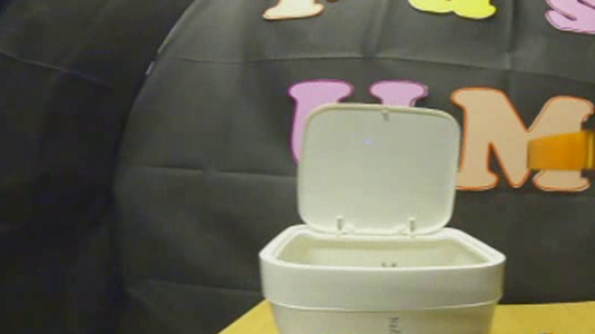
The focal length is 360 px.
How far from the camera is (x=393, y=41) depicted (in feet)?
2.594

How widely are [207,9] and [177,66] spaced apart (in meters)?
0.218

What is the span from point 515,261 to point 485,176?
0.803 feet

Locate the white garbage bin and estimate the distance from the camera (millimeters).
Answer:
(381, 327), 257 millimeters

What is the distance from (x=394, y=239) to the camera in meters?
0.418

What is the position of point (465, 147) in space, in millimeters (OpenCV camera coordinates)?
(365, -54, 709)

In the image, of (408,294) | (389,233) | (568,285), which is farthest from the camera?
(568,285)

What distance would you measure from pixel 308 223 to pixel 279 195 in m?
0.394

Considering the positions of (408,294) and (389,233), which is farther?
(389,233)

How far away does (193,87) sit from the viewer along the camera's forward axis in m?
0.941

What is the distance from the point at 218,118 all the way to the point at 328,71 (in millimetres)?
309

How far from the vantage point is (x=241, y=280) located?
33.81 inches

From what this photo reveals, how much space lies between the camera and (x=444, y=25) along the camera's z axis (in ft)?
2.495

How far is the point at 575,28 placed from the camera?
0.645 meters

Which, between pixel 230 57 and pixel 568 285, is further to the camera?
pixel 230 57

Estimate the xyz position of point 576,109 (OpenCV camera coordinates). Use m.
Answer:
(0.622, -0.175, 0.613)

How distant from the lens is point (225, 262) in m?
0.873

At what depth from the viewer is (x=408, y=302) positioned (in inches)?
9.77
